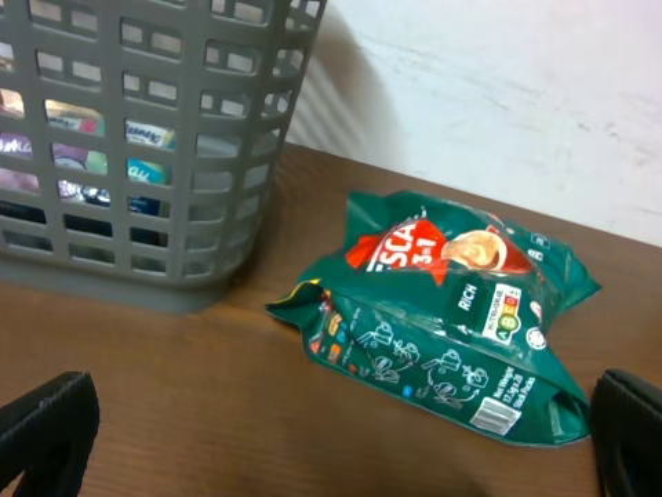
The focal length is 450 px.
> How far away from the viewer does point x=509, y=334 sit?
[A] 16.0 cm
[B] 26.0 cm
B
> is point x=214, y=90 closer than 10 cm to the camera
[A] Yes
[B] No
B
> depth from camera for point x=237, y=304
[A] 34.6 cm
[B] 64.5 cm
A
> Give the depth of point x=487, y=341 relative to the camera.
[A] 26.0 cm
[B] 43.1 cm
A
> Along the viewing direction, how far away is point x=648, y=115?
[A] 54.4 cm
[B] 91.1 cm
A
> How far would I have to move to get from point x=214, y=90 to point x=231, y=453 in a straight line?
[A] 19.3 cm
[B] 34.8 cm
A
